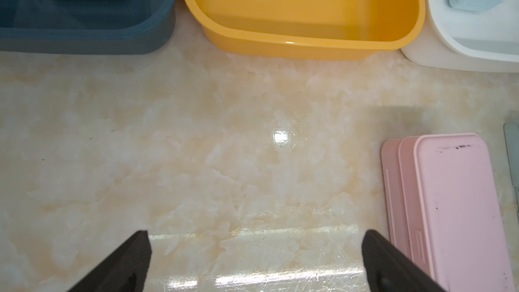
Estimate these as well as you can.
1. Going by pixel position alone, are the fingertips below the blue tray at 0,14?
Yes.
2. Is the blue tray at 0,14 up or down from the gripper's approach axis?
For pointing at the blue tray at 0,14, the required vertical shift in the tool frame is up.
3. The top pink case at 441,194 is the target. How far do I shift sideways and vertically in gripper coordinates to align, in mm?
To center the top pink case at 441,194 on the tool axis, the gripper moves 178 mm right and 70 mm down.
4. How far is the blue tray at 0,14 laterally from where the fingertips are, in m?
My estimate is 0.271 m left.
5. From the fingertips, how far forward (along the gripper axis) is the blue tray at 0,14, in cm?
19.2 cm more.
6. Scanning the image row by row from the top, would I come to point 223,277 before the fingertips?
No.
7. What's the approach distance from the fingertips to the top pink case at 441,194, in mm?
98 mm along the approach axis.
